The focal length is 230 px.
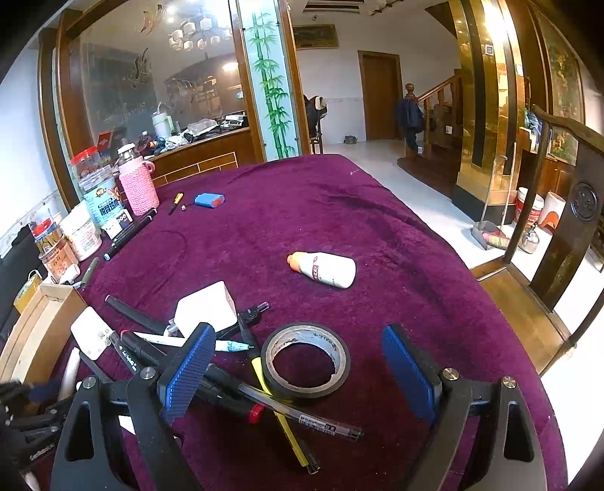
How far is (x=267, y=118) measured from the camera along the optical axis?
1149 millimetres

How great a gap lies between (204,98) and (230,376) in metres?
1.43

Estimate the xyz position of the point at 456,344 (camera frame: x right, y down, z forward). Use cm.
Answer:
(12.3, 6.6, 14.2)

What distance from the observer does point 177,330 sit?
0.605 feet

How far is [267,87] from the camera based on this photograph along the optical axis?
103.2cm

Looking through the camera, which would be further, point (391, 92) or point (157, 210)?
point (391, 92)

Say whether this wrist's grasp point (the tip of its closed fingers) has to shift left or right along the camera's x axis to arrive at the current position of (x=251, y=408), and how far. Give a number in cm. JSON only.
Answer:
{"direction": "left", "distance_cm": 3.1}

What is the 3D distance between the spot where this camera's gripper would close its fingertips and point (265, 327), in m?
0.07

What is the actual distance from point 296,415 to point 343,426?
0.091 ft

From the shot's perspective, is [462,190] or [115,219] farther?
[462,190]

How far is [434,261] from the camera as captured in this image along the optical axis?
0.21 metres

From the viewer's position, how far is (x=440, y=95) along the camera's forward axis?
2.11 m

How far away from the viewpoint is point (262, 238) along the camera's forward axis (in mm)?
312

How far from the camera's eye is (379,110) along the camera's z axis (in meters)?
3.82

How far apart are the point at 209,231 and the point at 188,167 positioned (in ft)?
3.18

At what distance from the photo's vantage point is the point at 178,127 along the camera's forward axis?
107.5cm

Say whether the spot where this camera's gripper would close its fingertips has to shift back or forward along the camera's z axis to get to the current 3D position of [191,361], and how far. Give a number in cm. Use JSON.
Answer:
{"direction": "back", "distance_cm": 5.1}

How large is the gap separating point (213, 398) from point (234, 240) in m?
0.23

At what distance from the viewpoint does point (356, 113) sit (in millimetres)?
3840

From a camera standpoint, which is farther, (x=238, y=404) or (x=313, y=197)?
(x=313, y=197)

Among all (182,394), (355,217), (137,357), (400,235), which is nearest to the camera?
(182,394)

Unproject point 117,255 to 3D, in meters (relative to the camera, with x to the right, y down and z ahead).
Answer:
(-0.349, -0.009, 0.348)

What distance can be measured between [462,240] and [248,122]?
1657 mm

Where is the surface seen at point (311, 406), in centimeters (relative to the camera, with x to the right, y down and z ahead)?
(0.9, 9.7, 13.3)

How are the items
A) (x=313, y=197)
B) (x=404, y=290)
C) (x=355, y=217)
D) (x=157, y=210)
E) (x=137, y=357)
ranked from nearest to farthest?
(x=137, y=357)
(x=404, y=290)
(x=355, y=217)
(x=313, y=197)
(x=157, y=210)

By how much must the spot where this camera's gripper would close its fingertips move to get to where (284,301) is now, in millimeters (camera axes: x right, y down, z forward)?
(-14, 2, 86)

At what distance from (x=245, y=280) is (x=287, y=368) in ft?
0.38
